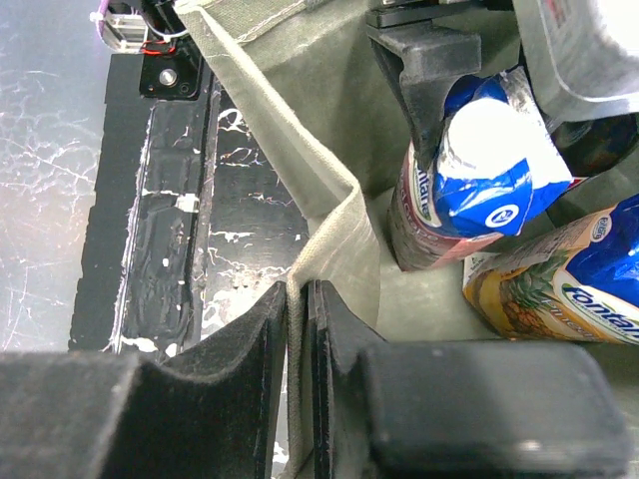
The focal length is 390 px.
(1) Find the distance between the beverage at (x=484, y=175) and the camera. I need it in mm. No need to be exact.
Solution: ~177 mm
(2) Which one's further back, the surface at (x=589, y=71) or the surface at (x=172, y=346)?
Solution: The surface at (x=172, y=346)
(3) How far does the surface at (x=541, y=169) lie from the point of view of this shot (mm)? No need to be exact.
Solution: ~173 mm
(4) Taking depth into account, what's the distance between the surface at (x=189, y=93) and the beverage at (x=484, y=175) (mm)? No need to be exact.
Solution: ~381 mm
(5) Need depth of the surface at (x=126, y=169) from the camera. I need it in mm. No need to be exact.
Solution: ~444 mm
